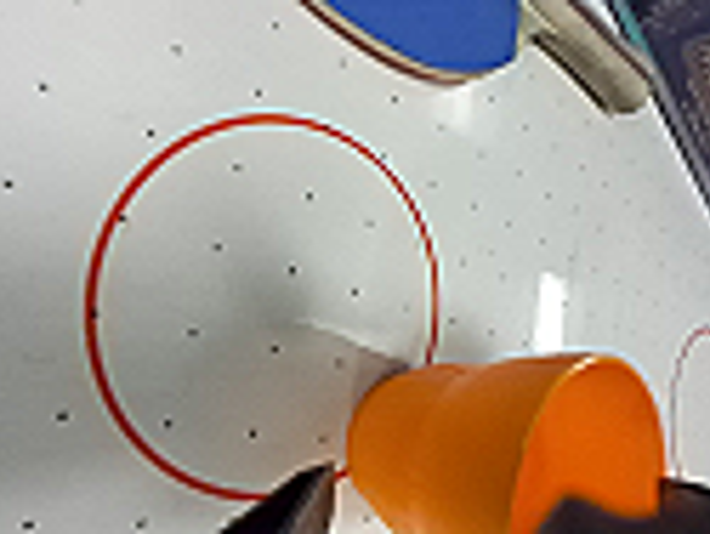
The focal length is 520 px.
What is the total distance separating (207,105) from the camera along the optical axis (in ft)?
0.511

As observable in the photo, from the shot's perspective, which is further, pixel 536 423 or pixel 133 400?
pixel 133 400

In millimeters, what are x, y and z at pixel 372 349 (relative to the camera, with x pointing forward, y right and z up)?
(186, 6, -30)

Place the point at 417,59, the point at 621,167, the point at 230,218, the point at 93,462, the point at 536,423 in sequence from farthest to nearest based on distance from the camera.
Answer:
the point at 621,167
the point at 417,59
the point at 230,218
the point at 93,462
the point at 536,423

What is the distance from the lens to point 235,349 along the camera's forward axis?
158 mm

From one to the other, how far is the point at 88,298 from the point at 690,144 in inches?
14.37

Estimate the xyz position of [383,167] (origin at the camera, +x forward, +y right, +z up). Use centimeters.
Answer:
(19.2, 1.1, 3.7)

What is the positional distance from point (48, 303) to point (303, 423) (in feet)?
0.263

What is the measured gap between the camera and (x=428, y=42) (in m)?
0.189

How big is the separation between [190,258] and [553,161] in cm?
18.7

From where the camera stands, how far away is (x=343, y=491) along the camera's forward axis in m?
0.177

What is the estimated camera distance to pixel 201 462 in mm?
151

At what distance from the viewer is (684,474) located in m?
0.330

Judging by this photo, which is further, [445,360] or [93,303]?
[445,360]

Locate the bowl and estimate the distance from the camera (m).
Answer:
[514, 445], 0.112 m

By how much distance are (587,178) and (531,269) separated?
7.3cm

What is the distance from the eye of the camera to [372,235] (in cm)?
18.8

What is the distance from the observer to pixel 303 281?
0.171 metres
